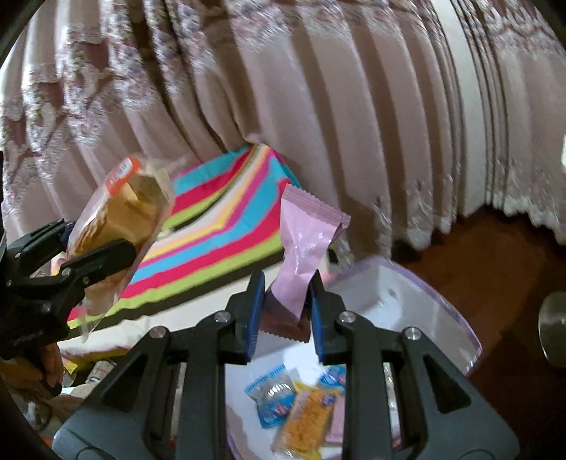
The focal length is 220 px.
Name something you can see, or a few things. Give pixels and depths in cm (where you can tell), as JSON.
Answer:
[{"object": "blue-edged clear packet", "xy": [272, 393]}, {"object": "pink sachet", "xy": [304, 247], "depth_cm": 10.7}, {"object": "yellow cracker packet", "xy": [305, 417]}]

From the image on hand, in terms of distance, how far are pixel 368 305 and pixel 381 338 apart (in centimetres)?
33.1

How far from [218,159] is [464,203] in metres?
1.226

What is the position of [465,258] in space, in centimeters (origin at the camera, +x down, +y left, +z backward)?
(18.5, -92.1, -83.3)

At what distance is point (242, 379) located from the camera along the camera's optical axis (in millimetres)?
296

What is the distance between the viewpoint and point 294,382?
0.276 meters

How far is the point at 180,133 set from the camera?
2.108 feet

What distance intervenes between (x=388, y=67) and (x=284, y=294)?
0.827m

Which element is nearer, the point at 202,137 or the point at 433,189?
the point at 202,137

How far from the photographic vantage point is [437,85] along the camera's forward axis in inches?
22.95

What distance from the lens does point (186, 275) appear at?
0.408 meters

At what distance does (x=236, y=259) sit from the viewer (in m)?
0.408

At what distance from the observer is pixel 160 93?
21.30 inches

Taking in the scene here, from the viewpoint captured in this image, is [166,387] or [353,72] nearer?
[166,387]

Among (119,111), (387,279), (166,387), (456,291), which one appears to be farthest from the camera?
(456,291)

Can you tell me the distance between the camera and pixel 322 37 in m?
0.499

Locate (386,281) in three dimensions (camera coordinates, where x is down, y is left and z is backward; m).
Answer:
(0.098, -0.164, -0.321)

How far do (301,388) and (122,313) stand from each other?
382mm
